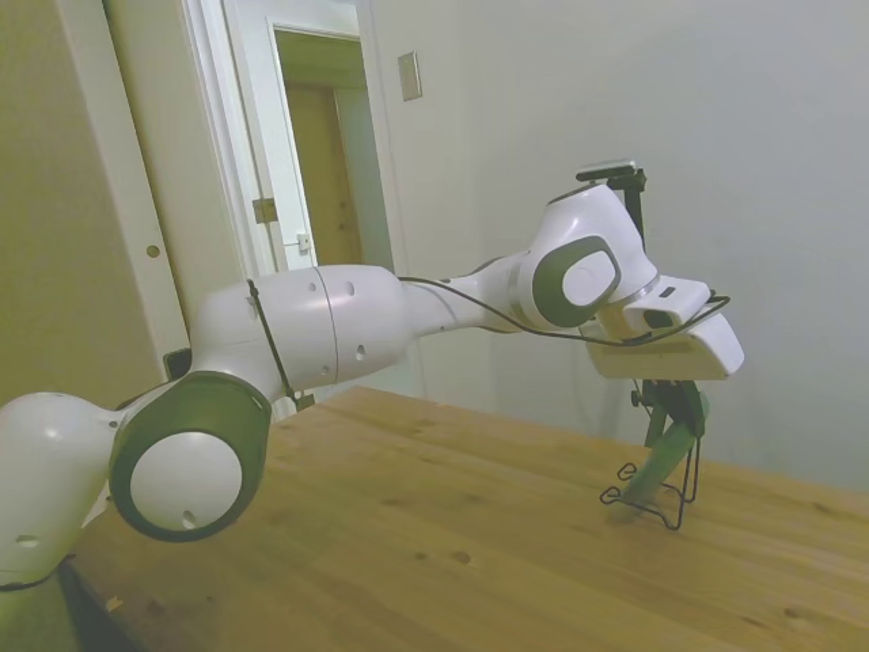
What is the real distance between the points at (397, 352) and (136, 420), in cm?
21.4
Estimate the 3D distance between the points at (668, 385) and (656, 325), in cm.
11.1
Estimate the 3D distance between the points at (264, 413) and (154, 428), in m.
0.08
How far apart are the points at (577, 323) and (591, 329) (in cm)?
15.5
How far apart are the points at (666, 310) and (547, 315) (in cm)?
13.0
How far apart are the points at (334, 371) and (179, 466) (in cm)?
15.6
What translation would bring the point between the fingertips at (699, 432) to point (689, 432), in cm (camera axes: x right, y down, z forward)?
-1.5, 0.0, -0.2
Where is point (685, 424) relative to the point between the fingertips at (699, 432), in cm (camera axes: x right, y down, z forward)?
-2.1, -1.1, -0.4
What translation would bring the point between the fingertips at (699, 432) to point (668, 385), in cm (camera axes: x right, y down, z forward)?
-4.9, -6.3, -2.2
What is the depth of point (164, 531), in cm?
36.1
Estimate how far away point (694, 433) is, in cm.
66.6
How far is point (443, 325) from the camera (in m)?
0.62
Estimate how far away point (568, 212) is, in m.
0.58
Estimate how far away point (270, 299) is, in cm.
43.7
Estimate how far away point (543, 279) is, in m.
0.54
